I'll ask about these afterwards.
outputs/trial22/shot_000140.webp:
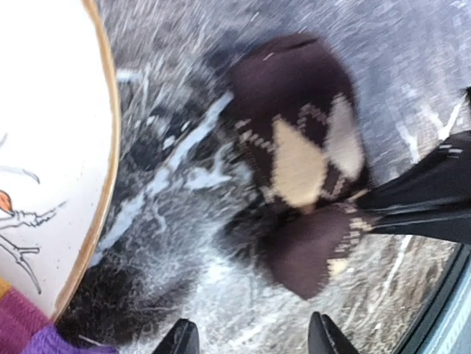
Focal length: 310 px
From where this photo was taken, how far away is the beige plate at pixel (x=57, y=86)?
8.6 centimetres or so.
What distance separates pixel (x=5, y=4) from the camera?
Looks like 7.4 centimetres.
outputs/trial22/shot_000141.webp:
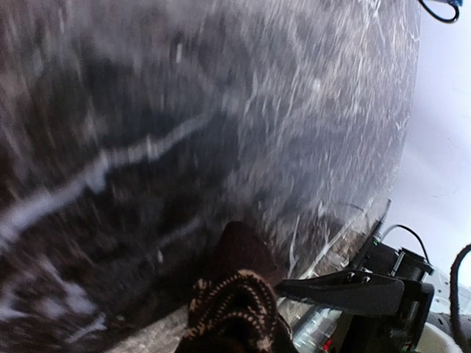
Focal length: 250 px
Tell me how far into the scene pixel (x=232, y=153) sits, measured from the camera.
I'd say 8.9 centimetres.
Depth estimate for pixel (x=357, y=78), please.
About 15.4 centimetres.
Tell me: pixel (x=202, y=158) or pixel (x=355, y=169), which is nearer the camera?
Going with pixel (x=202, y=158).
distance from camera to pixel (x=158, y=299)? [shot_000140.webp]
Close to 12.1 centimetres.
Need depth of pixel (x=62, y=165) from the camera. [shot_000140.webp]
Maybe 8.9 centimetres.
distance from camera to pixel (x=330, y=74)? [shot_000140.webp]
The camera is 14.2 centimetres from pixel (x=330, y=74).
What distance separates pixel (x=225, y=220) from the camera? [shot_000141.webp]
Looks like 9.9 centimetres.
